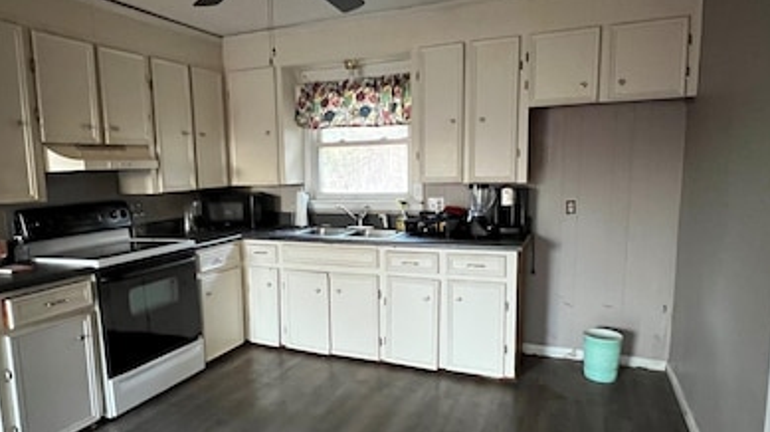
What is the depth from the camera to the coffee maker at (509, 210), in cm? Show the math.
Opposite edges: (511, 184), (511, 236)
Physical size across the view ≈ 35.6 cm
Size in pixels = 236 − 184 = 52 px
Focal length ≈ 510 px
Depth = focal length × physical size ÷ size in pixels = 510 × 35.6 ÷ 52 = 349.2 cm
